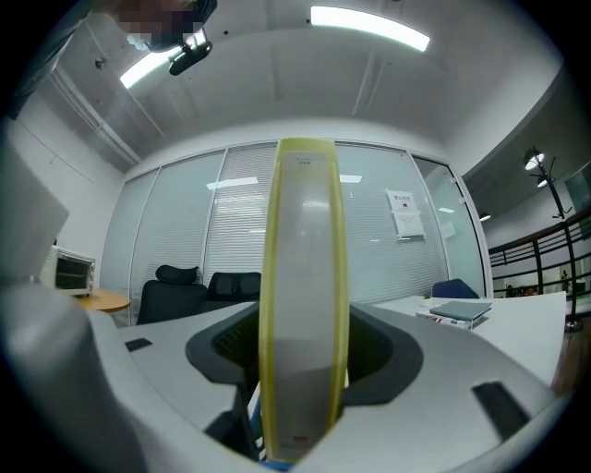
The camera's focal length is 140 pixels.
nearer the camera? the point at (202, 187) or the point at (204, 131)
(A) the point at (202, 187)
(B) the point at (204, 131)
(A)
Need depth of the point at (227, 303) from the camera.
(A) 129 cm
(B) 66 cm
(C) 485 cm
(D) 250 cm
(B)
Find the depth of the point at (359, 267).
(A) 179 cm
(B) 94 cm
(B)
Which is further off, the point at (191, 177) or the point at (206, 118)?
(A) the point at (206, 118)
(B) the point at (191, 177)
(A)
